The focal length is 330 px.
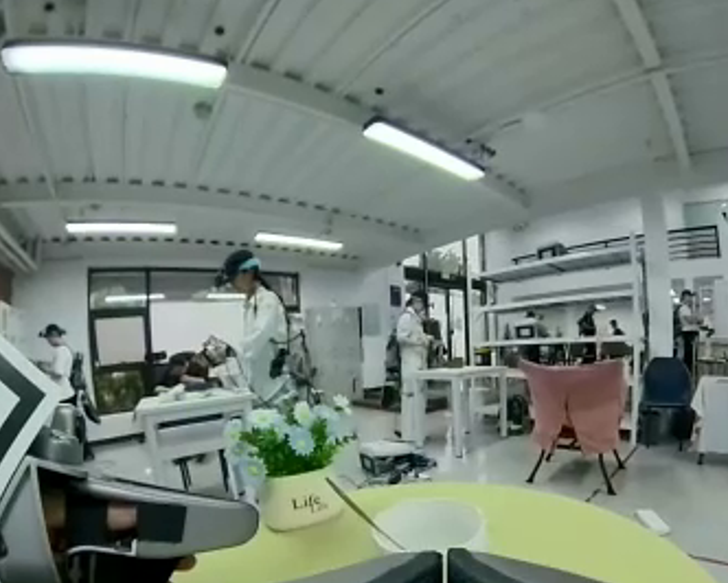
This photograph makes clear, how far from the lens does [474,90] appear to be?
249.6cm

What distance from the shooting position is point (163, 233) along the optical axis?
186.56 inches

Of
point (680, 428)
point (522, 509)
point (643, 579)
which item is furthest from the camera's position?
point (680, 428)

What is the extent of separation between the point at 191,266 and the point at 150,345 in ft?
4.351

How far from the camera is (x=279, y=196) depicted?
13.973 feet

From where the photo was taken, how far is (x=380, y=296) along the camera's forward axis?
240.03 inches

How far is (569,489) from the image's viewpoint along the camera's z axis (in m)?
1.605

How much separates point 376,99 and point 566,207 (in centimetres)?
258.9

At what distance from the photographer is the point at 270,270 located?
18.163 ft

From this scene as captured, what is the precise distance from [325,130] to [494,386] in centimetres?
359.9

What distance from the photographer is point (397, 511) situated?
0.261 meters

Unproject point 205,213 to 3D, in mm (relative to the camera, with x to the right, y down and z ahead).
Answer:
(-1994, -1024, 4296)

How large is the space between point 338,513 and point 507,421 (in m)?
3.307

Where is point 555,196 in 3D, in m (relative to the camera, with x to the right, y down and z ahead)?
(2.312, -1.320, 3.820)

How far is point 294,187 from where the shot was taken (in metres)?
4.067

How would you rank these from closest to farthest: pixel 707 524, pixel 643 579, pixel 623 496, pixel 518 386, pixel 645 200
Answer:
pixel 643 579 < pixel 707 524 < pixel 623 496 < pixel 645 200 < pixel 518 386

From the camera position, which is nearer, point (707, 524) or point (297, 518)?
point (297, 518)

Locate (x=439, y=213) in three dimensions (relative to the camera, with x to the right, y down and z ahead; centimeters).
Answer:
(104.8, -114.7, 482.5)

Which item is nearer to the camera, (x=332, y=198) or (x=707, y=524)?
(x=707, y=524)

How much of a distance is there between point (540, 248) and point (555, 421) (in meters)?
2.455

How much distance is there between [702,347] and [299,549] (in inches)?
231.42

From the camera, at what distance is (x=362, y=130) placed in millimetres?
2523
